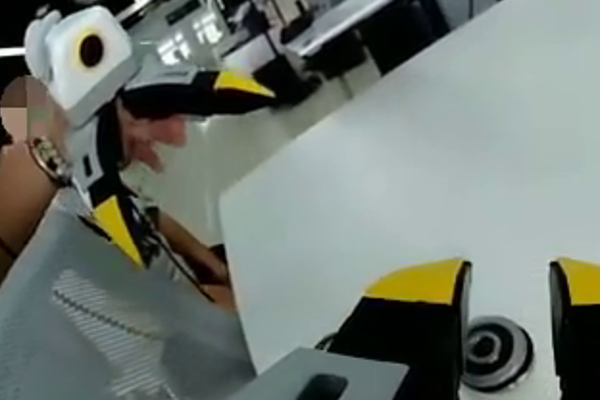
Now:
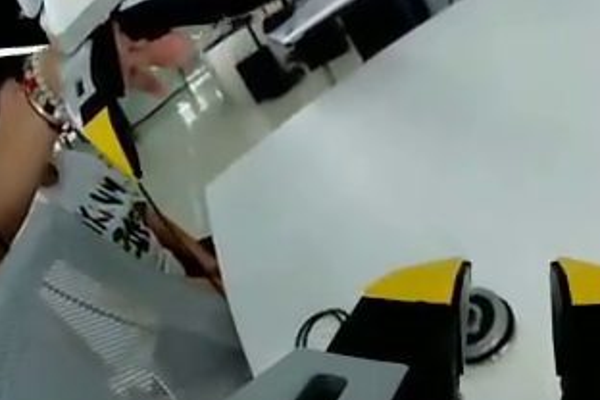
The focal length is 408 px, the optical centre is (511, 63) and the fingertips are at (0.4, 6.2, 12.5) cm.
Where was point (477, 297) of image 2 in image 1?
[496, 325]
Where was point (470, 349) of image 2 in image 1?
[487, 376]
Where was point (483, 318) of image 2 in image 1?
[502, 347]
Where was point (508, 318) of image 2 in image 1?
[527, 347]
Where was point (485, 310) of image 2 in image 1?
[504, 340]
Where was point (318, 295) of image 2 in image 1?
[332, 313]
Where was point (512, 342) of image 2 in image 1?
[530, 370]
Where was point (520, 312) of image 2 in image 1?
[535, 337]
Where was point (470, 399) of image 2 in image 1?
out of view
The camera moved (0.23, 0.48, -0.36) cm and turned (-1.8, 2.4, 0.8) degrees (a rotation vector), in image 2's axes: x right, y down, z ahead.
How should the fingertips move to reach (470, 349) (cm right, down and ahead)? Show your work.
Match in image 1: (487, 376)
Lens distortion: too large to triangulate
Depth by eye ≈ 15.9 cm
Right of the camera ≈ -2.0 cm
Down from the camera ≈ 13.6 cm
Offset = (right, down, depth) − fingertips = (-2.0, 13.6, 15.9) − (0.4, 6.2, 12.5) = (-2.4, 7.4, 3.4) cm
If I closed now, would that point be between the fingertips? no
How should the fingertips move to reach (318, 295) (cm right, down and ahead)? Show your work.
Match in image 1: (332, 313)
Lens distortion: too large to triangulate
Depth by eye ≈ 23.4 cm
Right of the camera ≈ -13.9 cm
Down from the camera ≈ 16.6 cm
Offset = (right, down, depth) − fingertips = (-13.9, 16.6, 23.4) − (0.4, 6.2, 12.5) = (-14.3, 10.4, 10.9) cm
If I closed now, would that point be between the fingertips? no
